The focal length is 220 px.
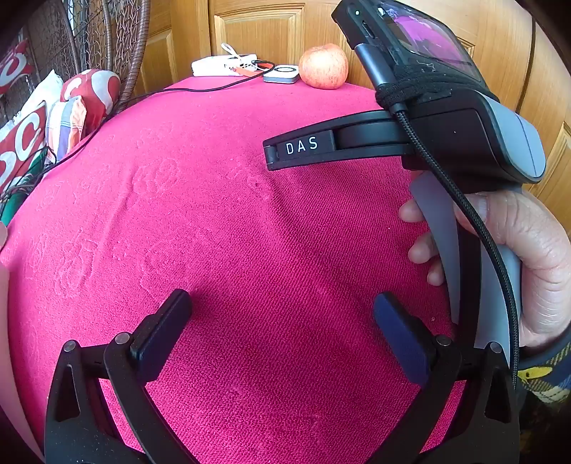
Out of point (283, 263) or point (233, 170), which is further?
point (233, 170)

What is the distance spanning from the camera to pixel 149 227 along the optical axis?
140mm

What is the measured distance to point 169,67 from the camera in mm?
449

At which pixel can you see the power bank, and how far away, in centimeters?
(224, 65), 35.1 centimeters

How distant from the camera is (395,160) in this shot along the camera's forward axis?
7.48 inches

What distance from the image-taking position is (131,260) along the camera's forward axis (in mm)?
124

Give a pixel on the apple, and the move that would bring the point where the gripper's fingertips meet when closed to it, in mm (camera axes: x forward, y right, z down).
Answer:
(324, 66), offset (130, 64, -289)

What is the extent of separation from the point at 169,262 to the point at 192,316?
0.039m

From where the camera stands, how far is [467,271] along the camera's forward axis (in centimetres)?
7.3

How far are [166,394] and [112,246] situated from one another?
113mm

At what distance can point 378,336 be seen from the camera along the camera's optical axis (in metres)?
0.099

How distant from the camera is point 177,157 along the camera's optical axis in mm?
191

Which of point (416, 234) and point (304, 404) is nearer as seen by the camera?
point (304, 404)

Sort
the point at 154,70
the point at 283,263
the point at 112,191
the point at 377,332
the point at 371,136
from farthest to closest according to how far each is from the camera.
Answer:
the point at 154,70 → the point at 112,191 → the point at 283,263 → the point at 377,332 → the point at 371,136

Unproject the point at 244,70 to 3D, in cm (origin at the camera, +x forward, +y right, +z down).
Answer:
(34.1, -7.4, -32.0)

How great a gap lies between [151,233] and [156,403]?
0.113 m

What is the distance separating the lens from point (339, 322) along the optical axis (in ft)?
0.346

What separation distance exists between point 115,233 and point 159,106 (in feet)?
0.904

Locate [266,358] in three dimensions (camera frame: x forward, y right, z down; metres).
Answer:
(0.095, -0.008, 0.061)
